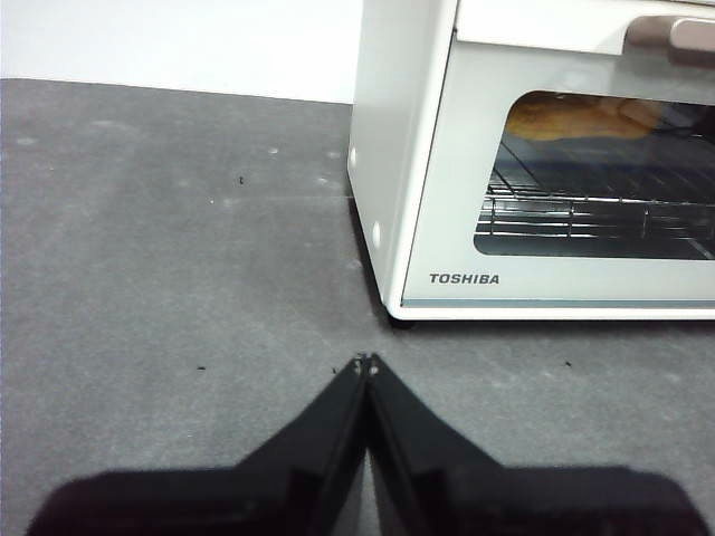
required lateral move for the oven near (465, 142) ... Right
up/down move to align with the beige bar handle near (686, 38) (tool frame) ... Up 0.086 m
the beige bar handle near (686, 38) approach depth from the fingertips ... 0.110 m
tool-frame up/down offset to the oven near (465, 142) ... Up 0.044 m
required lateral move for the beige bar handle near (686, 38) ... Right
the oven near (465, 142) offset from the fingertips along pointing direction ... 0.133 m
